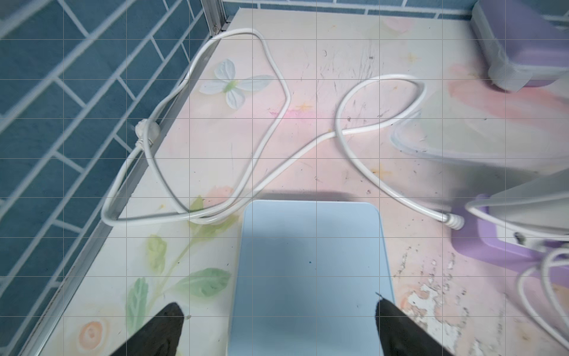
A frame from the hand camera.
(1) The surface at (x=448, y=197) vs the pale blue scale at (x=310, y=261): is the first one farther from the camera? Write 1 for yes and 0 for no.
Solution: 1
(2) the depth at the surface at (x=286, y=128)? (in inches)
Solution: 10.7 inches or so.
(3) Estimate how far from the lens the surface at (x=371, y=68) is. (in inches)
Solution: I'd say 12.3 inches.
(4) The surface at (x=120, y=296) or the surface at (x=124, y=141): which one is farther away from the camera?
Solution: The surface at (x=124, y=141) sits farther back.
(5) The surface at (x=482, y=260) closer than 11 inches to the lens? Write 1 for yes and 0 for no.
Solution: 1
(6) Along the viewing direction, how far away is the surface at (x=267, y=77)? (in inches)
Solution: Estimated at 12.6 inches.
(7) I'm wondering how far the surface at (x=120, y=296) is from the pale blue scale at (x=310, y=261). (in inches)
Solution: roughly 7.5 inches
